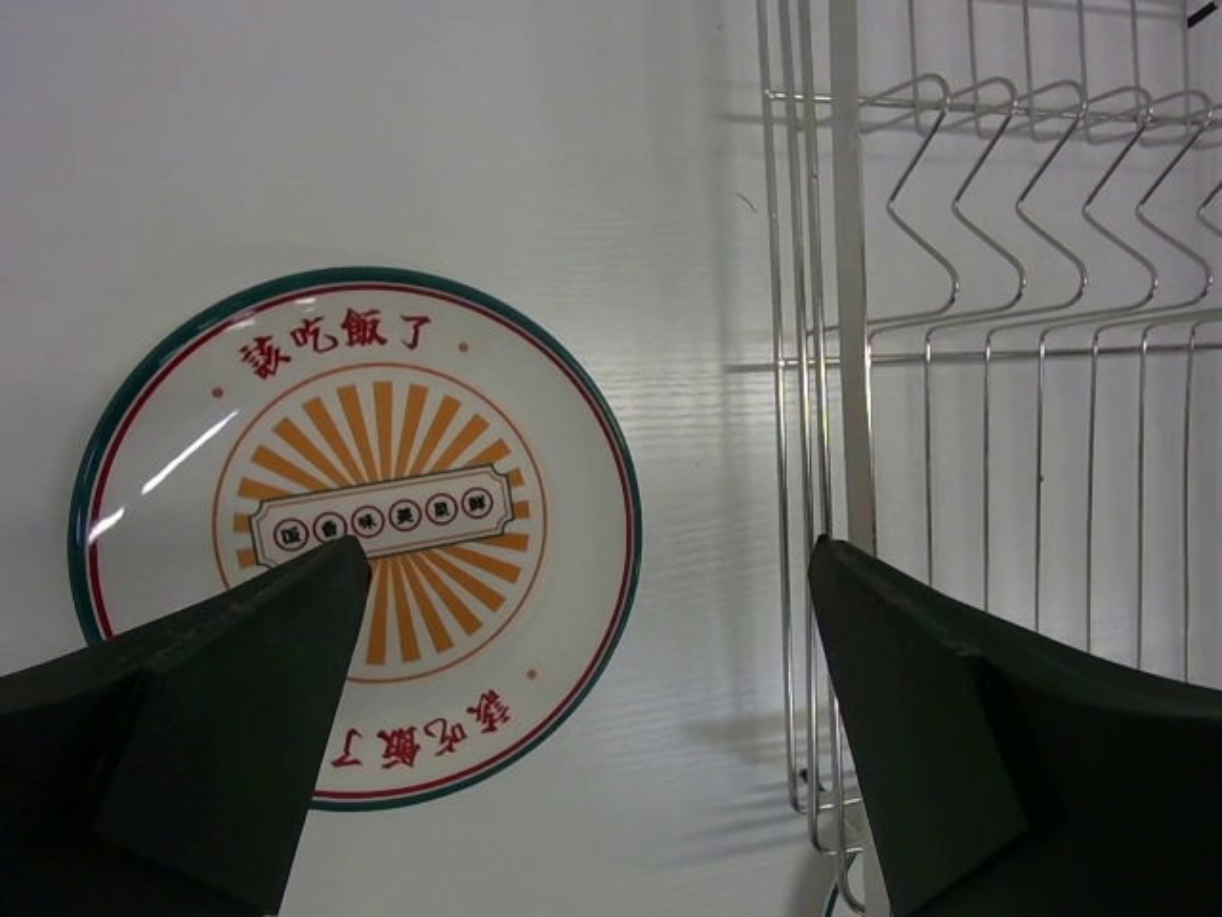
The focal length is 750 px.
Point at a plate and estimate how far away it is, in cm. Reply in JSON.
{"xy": [384, 405], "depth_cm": 28.7}
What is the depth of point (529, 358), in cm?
28.8
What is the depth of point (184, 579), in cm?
27.2
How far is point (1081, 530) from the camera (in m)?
0.379
